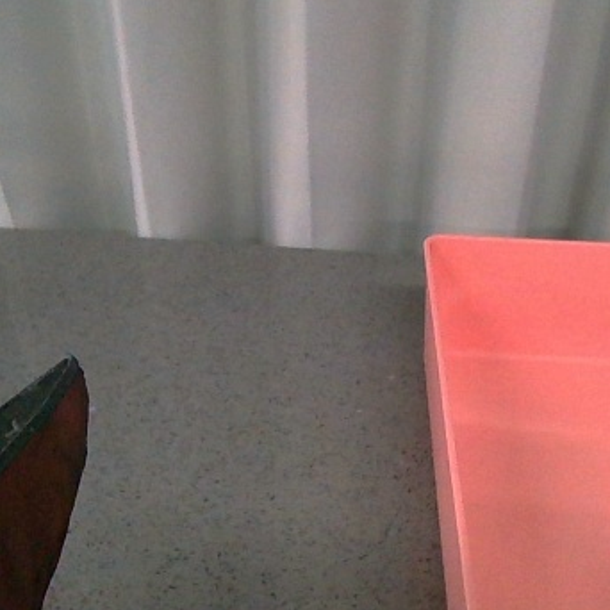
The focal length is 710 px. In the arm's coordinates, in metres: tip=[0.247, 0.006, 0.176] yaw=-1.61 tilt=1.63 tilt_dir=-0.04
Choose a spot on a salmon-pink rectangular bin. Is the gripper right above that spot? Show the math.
Salmon-pink rectangular bin: pixel (580, 534)
Going straight down, the gripper lands: below the picture
Gap right in the picture: about 0.145 m
Gap up in the picture: about 0.210 m
Picture right, in the arm's axes = (cos(yaw), sin(yaw)) = (cos(-1.61), sin(-1.61)) = (-0.039, -0.999)
Picture up, in the arm's axes = (-sin(yaw), cos(yaw)) = (0.999, -0.039)
Move = gap right * picture right + gap up * picture up = 0.145 * (-0.039, -0.999) + 0.210 * (0.999, -0.039) = (0.204, -0.153) m
New position = tip + move = (0.247, 0.006) + (0.204, -0.153) = (0.451, -0.147) m
Distance to move = sqrt(0.204^2 + (-0.153)^2) = 0.255 m
Lined up (within 0.02 m)? 0.255 >= 0.02, so no
